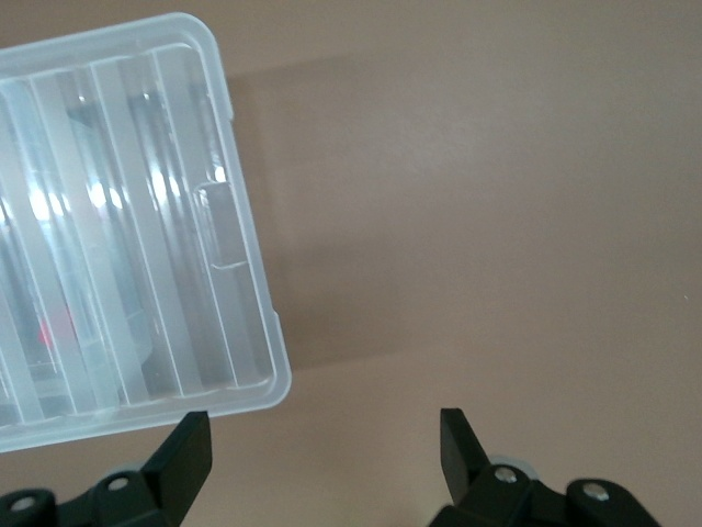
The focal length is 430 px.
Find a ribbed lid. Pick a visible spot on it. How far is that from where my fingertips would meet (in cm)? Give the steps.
Where the fingertips would meet: pixel (325, 419), depth ≈ 16.4 cm
Ribbed lid: pixel (122, 220), depth ≈ 44.2 cm
Forward = object depth − fingertip depth = 44.2 − 16.4 = 27.8 cm
Right of the fingertips ≈ -23.2 cm
Down from the fingertips ≈ -10.7 cm
Total distance = √(forward² + right² + down²) = √(27.8² + (-23.2)² + (-10.7)²) = 37.8 cm
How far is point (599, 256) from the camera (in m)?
0.596
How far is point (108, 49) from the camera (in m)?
0.397
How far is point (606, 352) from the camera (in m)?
0.619
